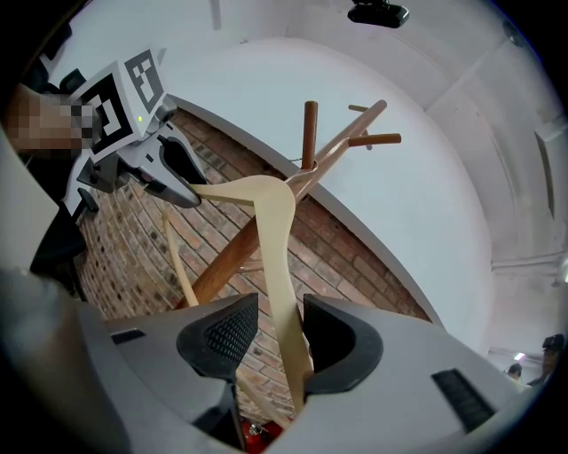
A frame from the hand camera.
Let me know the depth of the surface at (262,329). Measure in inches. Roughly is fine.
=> 16 in.
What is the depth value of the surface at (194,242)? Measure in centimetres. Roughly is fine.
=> 44 cm.
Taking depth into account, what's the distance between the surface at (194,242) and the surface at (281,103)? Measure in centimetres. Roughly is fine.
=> 65 cm.
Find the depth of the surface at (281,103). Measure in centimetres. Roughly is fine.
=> 43 cm.
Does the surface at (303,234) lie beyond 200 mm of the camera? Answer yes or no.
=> Yes.
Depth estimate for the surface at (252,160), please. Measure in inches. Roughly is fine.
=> 21 in.
